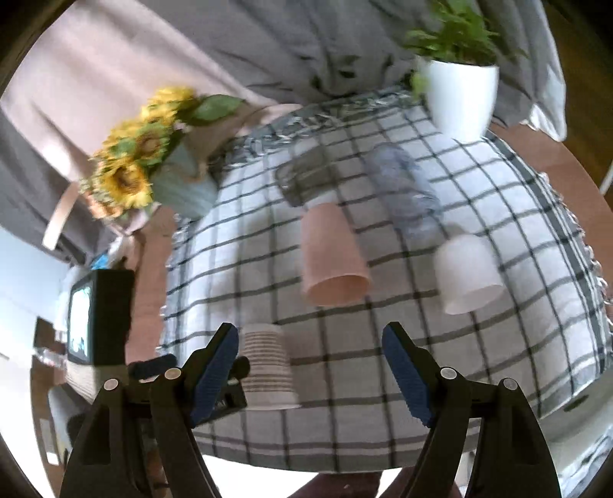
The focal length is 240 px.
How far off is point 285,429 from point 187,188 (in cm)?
43.0

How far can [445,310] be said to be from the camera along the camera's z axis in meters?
0.20

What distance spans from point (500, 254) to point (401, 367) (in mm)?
244

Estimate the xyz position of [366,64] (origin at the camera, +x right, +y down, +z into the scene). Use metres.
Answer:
(0.108, -0.376, 0.320)

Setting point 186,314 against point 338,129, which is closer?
point 186,314

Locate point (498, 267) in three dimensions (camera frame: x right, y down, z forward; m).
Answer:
(0.227, 0.006, 0.215)

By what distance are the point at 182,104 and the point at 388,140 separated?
14.94 inches

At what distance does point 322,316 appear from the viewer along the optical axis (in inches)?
10.90

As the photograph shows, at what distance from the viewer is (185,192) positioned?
1.301ft

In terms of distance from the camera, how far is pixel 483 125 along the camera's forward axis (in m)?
0.27

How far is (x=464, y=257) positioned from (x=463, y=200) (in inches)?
5.27

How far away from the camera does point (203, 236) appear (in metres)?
0.43

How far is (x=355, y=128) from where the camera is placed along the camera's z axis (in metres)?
0.42

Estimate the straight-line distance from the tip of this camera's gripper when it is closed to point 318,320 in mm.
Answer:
152

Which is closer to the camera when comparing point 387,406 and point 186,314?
point 387,406

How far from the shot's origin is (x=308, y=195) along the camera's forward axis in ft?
1.22

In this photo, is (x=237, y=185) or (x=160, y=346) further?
(x=237, y=185)

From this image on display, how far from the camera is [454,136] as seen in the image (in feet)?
1.03

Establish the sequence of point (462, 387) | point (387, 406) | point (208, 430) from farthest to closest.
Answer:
point (208, 430)
point (387, 406)
point (462, 387)

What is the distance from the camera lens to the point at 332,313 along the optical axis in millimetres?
274

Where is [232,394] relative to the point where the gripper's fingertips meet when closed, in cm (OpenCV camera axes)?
(-5.4, 5.4, 0.8)

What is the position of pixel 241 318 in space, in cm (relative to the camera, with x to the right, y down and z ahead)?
(-9.5, 8.0, 31.6)

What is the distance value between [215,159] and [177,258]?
0.820 feet

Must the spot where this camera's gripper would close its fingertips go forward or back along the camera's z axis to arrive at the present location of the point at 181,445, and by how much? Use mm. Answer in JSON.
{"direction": "back", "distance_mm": 88}

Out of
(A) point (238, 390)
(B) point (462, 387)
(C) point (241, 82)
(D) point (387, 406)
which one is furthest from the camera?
(C) point (241, 82)

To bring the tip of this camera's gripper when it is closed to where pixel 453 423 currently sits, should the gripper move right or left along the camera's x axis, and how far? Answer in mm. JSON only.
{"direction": "right", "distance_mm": 40}

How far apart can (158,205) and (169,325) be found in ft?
1.42
